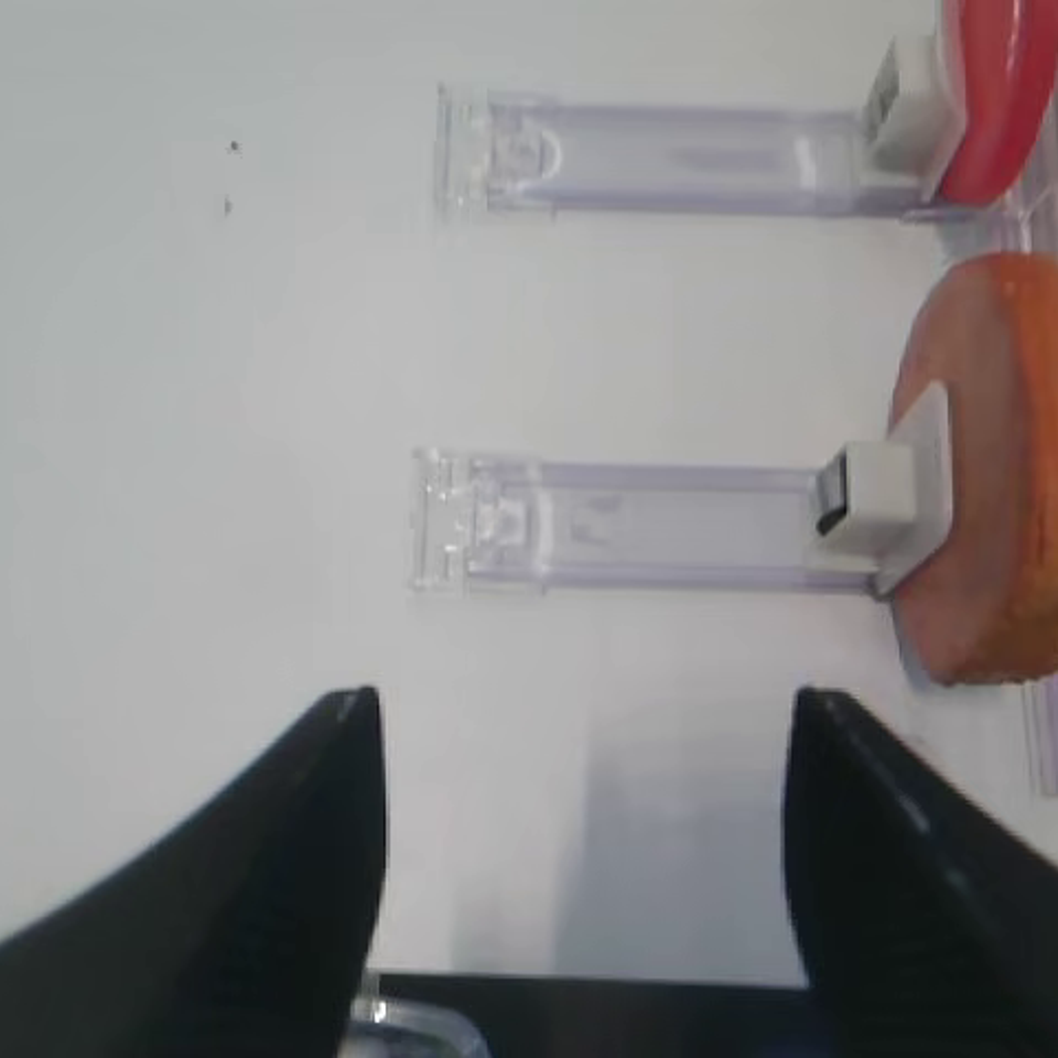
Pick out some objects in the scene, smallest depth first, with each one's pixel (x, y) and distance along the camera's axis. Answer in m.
1. white plastic block: [880, 490], 0.253 m
2. white plastic block: [915, 113], 0.291 m
3. clear plastic rail: [479, 521], 0.294 m
4. clear plastic rail: [494, 153], 0.328 m

